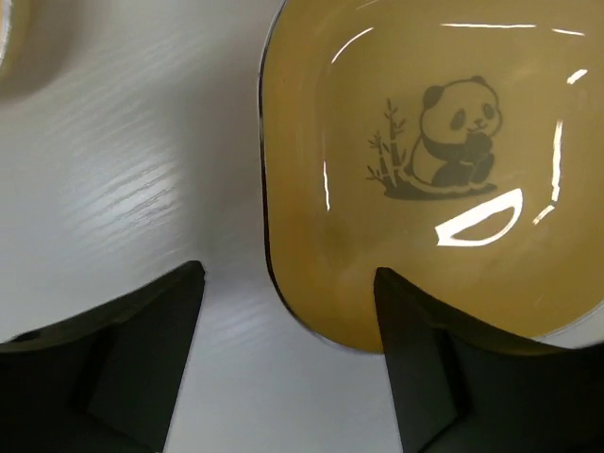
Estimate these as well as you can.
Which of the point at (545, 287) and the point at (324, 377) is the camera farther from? The point at (324, 377)
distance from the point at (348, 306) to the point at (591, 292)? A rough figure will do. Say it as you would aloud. Ten centimetres
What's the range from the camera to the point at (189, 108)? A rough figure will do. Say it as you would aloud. Fourteen centimetres
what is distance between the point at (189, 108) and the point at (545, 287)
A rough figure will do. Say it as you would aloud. Sixteen centimetres
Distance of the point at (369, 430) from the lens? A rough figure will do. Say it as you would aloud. Twenty-one centimetres
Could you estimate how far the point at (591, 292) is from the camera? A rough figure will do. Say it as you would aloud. Fifteen centimetres
